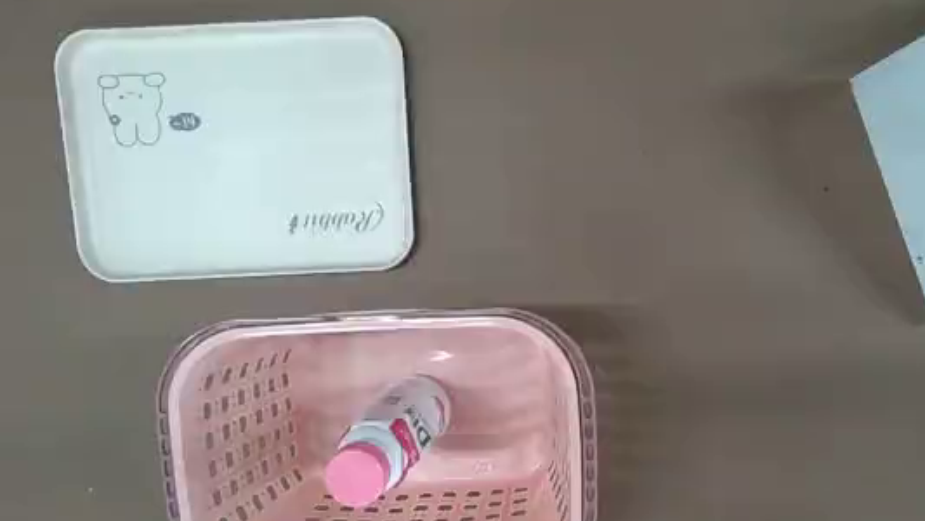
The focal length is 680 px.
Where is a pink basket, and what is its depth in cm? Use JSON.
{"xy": [261, 398], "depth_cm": 56.4}
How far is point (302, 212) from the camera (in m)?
0.61
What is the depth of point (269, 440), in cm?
57.7
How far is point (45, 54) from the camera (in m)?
0.60
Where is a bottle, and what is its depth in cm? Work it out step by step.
Position in the image: (400, 426)
Edges: (361, 419), (411, 462)
Apparent size = sqrt((411 - 361)^2 + (462 - 419)^2) = 66 px
True size ≈ 4.6 cm
Distance = focal length * true size / apparent size = 680 * 4.6 / 66 = 47.4 cm
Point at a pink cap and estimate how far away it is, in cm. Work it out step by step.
Position in the image: (356, 476)
Edges: (335, 498), (382, 452)
Apparent size = sqrt((382 - 335)^2 + (498 - 452)^2) = 66 px
True size ≈ 4.1 cm
Distance = focal length * true size / apparent size = 680 * 4.1 / 66 = 42.2 cm
